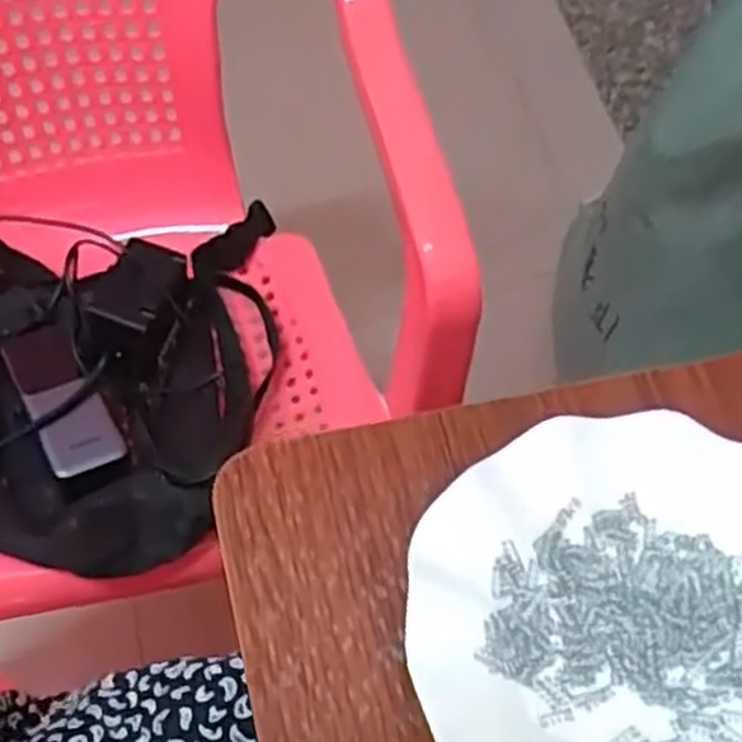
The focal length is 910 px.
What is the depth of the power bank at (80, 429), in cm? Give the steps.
Endpoints: (34, 330), (95, 469)
Physical size ≈ 10.7 cm
Apparent size = √((95 − 34)² + (469 − 330)²) = 152 px
Distance from the camera = focal length × physical size ÷ apparent size = 910 × 10.7 ÷ 152 = 64.1 cm
